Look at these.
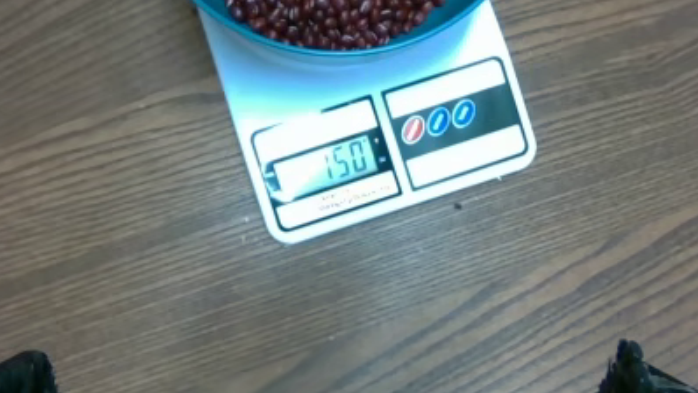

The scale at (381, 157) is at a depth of 30.4 cm.
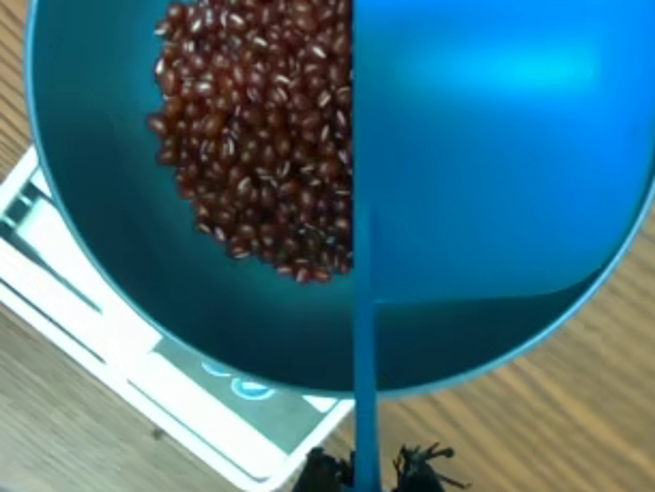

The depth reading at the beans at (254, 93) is 22.0 cm.
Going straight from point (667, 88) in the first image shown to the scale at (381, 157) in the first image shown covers 17.5 cm.
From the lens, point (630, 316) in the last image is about 28.3 cm away.
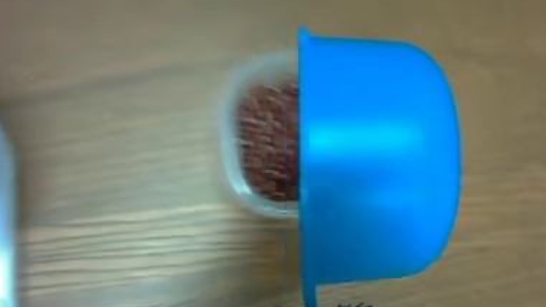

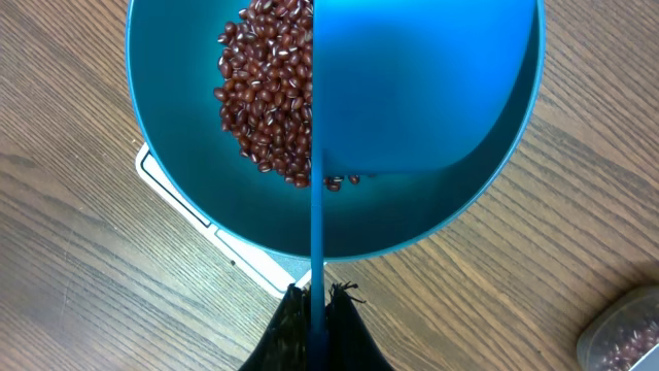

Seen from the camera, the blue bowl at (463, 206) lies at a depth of 13.1 cm.
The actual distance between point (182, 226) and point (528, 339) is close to 27.3 cm.
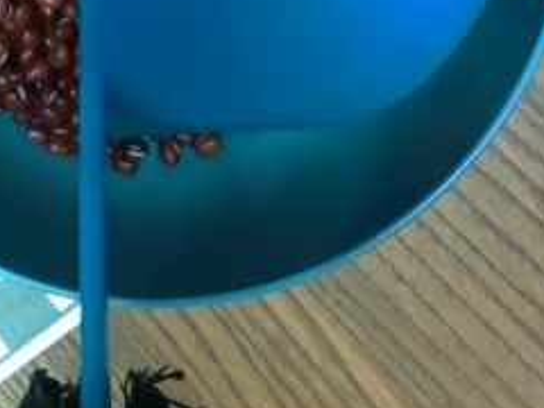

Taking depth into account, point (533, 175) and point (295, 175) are 10.6 cm apart.
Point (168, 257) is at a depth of 17.3 cm.
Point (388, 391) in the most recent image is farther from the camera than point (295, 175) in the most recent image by 7.5 cm.
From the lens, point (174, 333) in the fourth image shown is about 27.5 cm away.
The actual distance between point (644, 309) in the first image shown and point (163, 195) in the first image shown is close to 27.6 cm.
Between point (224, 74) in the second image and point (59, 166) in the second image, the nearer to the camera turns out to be point (59, 166) in the second image.
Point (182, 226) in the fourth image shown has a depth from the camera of 26.0 cm.
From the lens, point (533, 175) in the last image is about 27.0 cm away.
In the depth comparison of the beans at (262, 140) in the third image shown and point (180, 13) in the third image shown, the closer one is the beans at (262, 140) in the third image shown.
